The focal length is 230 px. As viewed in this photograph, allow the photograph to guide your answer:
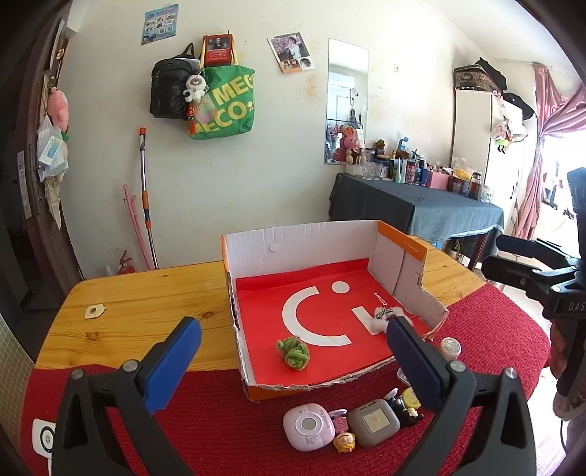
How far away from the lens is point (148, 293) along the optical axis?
0.36 m

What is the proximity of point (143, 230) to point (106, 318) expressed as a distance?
40.84 inches

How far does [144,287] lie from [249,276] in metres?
0.23

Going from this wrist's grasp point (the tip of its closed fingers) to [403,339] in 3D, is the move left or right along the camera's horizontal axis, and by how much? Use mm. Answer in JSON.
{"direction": "right", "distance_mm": 49}

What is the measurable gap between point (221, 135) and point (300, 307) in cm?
96.7

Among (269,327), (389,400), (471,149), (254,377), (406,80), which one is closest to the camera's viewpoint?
(389,400)

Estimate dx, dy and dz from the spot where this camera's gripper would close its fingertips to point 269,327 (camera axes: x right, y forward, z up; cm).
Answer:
(-3.4, 17.6, -7.0)

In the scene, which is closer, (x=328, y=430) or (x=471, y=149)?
(x=328, y=430)

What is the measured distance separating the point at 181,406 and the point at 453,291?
0.52m

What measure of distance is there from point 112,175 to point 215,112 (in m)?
0.70

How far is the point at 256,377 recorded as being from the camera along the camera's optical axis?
0.23 metres

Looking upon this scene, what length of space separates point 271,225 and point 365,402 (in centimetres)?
126.7

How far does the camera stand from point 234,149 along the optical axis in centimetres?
110.4

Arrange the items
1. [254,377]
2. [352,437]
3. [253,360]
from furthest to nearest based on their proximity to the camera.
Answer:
[253,360]
[254,377]
[352,437]

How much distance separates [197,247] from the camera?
1.30m

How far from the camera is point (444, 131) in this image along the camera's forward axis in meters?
1.41

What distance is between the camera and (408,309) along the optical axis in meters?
0.34

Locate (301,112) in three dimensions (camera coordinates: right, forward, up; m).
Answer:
(0.046, 1.109, 0.814)

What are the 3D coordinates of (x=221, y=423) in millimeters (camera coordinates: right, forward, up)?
(-75, 177, -178)

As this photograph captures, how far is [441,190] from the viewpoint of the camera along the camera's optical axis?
1.25m

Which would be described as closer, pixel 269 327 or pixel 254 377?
pixel 254 377

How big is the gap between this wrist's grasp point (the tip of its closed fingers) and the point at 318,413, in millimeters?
131

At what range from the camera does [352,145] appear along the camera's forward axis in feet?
4.04

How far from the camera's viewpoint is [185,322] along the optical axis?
0.10 metres

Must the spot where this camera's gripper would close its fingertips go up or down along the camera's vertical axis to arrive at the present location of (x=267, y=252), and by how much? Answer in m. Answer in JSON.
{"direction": "up", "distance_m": 0.037}

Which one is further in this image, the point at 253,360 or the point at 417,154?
the point at 417,154

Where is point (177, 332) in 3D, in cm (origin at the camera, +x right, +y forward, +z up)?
(-5.2, 8.7, -3.5)
